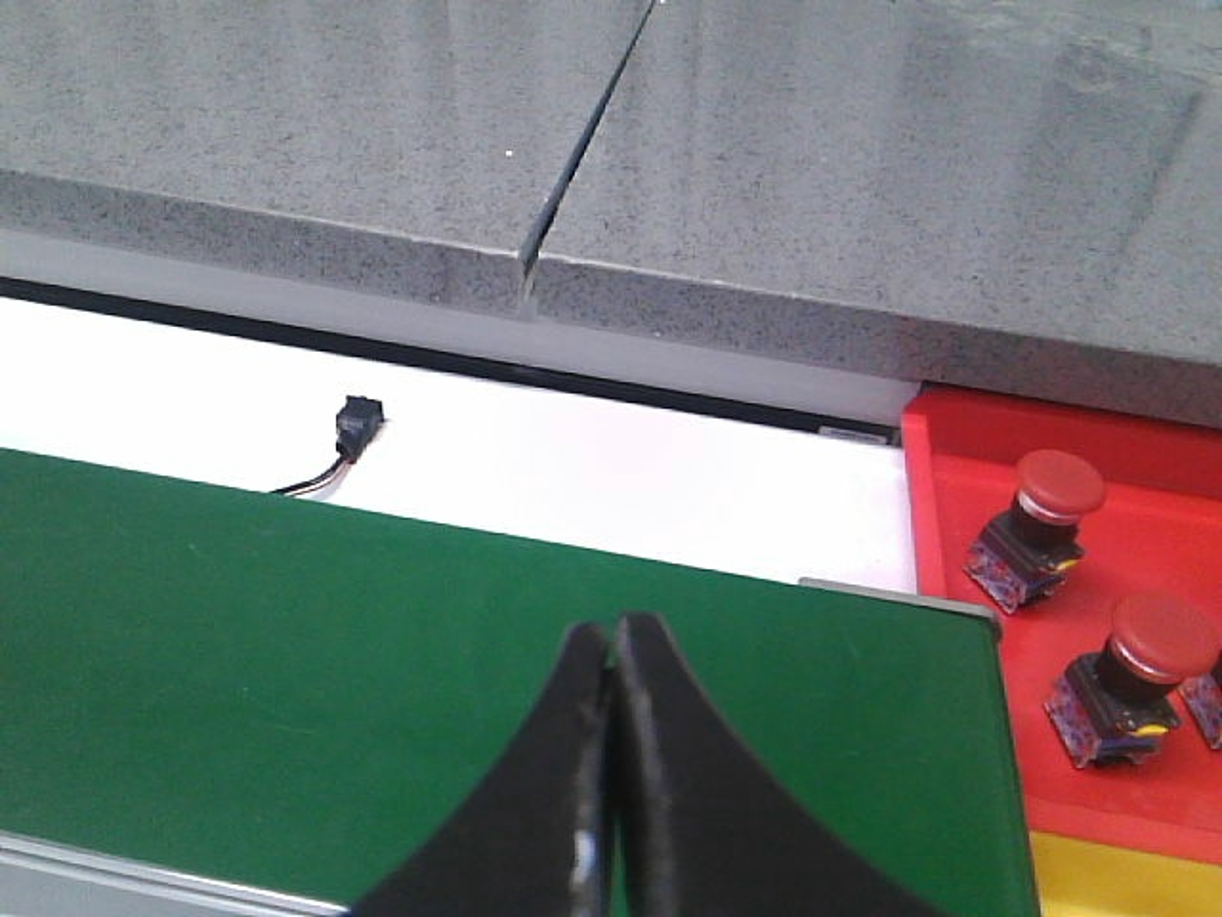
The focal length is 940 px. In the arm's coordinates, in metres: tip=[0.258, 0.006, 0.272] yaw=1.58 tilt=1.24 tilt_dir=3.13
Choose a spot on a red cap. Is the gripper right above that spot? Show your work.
Red cap: pixel (1165, 640)
Spot straight below the gripper: below the image
Error right in the image: about 0.215 m
Error up in the image: about 0.154 m
Image right, in the arm's axes = (cos(yaw), sin(yaw)) = (cos(1.58), sin(1.58)) = (-0.009, 1.000)
Image up, in the arm's axes = (-sin(yaw), cos(yaw)) = (-1.000, -0.009)
Move = error right * image right + error up * image up = 0.215 * (-0.009, 1.000) + 0.154 * (-1.000, -0.009) = (-0.156, 0.214) m
Target = tip + move = (0.258, 0.006) + (-0.156, 0.214) = (0.102, 0.220) m
Length of the move = sqrt((-0.156)^2 + 0.214^2) = 0.265 m
Lined up (within 0.02 m)? 0.265 >= 0.02, so no
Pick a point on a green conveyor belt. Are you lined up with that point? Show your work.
Green conveyor belt: pixel (256, 688)
Spot straight below the gripper: below the image
Error right in the image: about -0.112 m
Error up in the image: about 0.122 m
Image right, in the arm's axes = (cos(yaw), sin(yaw)) = (cos(1.58), sin(1.58)) = (-0.009, 1.000)
Image up, in the arm's axes = (-sin(yaw), cos(yaw)) = (-1.000, -0.009)
Move = error right * image right + error up * image up = -0.112 * (-0.009, 1.000) + 0.122 * (-1.000, -0.009) = (-0.121, -0.113) m
Target = tip + move = (0.258, 0.006) + (-0.121, -0.113) = (0.137, -0.107) m
Length of the move = sqrt((-0.121)^2 + (-0.113)^2) = 0.166 m
Lined up (within 0.02 m)? 0.166 >= 0.02, so no
